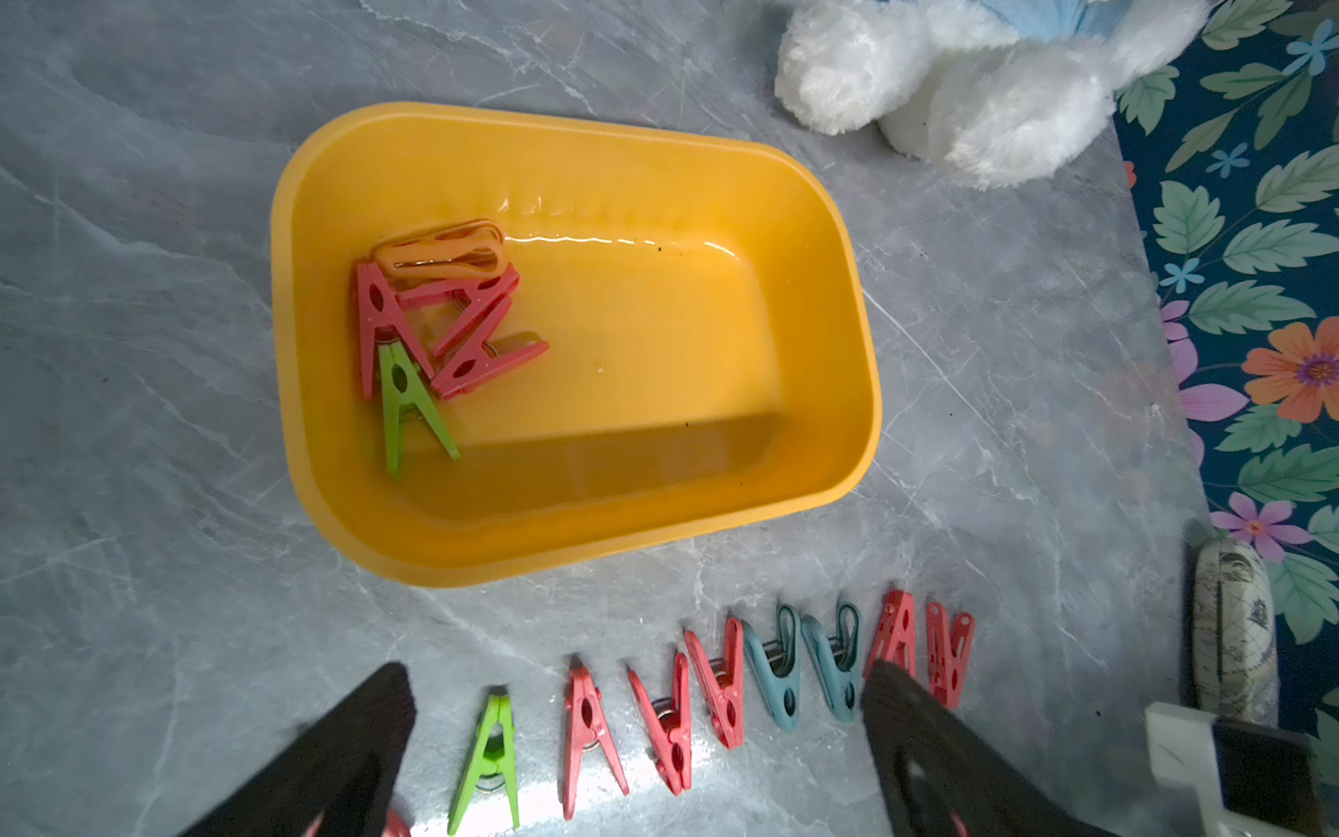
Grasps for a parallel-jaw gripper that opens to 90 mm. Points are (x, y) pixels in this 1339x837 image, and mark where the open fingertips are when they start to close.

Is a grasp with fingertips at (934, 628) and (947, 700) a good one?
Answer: No

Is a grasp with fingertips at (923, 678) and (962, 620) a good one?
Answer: No

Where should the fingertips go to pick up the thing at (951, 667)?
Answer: [[915, 634], [969, 661]]

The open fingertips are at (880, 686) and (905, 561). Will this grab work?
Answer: Yes

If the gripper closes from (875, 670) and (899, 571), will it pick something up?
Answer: Yes

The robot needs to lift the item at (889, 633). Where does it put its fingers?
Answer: [[868, 612], [917, 629]]

